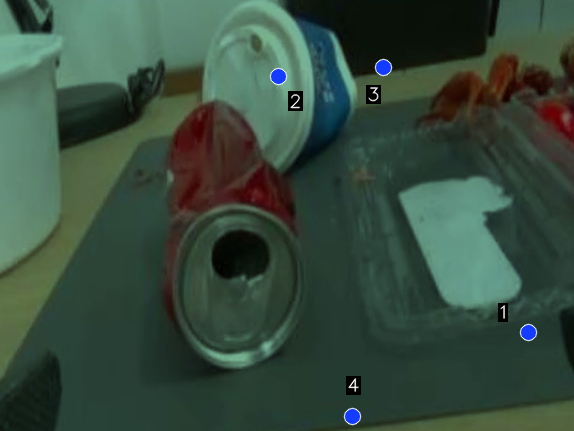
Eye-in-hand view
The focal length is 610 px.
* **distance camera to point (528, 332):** 24.7 centimeters
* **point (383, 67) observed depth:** 71.1 centimeters
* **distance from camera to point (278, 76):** 40.5 centimeters
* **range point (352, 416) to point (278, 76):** 22.3 centimeters
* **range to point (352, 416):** 22.1 centimeters
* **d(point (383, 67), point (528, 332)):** 49.2 centimeters
